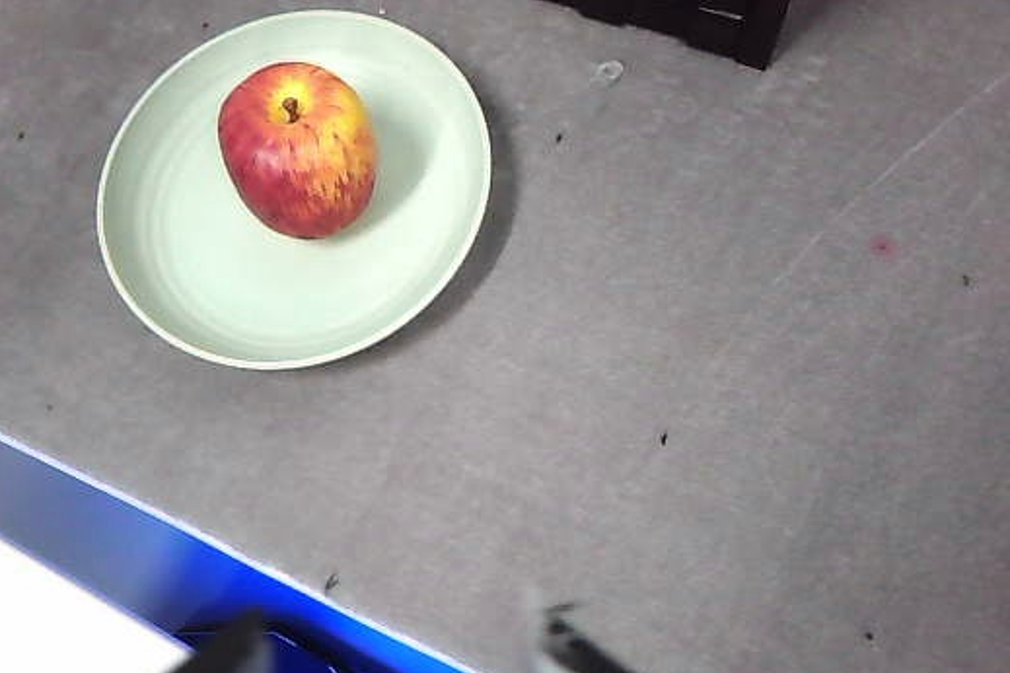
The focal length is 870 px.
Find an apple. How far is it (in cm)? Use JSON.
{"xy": [298, 148], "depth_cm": 38.3}
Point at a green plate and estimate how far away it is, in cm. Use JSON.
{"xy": [242, 294], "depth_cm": 43.6}
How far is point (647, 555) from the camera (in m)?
0.38
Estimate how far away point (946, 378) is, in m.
0.38
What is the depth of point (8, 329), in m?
0.46
